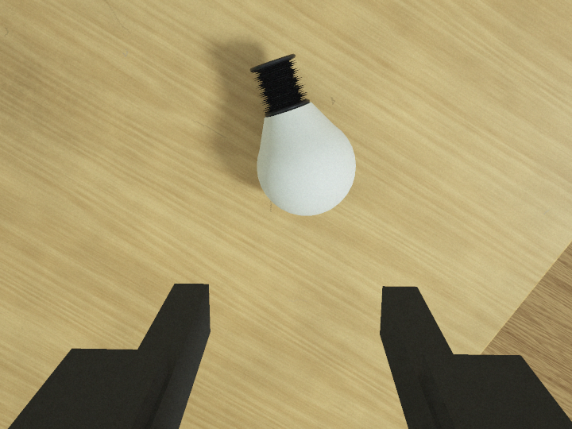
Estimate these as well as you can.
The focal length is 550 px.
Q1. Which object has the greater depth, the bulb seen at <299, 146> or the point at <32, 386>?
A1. That's the point at <32, 386>.

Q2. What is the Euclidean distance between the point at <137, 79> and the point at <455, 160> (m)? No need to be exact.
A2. Looks like 0.19 m.

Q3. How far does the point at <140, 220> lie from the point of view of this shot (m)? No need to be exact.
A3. The point at <140, 220> sits about 0.34 m away.

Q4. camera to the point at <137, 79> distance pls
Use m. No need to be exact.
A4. I'd estimate 0.32 m.

